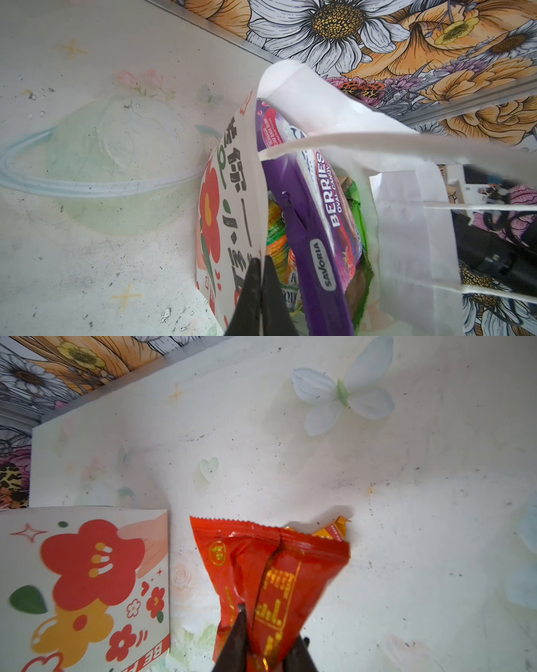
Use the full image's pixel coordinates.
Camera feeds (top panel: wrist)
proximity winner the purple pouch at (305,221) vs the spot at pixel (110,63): The purple pouch at (305,221).
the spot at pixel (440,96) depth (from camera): 61.8 cm.
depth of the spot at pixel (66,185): 23.8 cm.
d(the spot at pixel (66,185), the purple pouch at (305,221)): 29.8 cm.
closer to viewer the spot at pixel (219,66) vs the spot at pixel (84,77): The spot at pixel (84,77).
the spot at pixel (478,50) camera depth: 44.0 cm.
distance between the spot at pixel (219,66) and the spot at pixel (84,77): 20.9 cm.
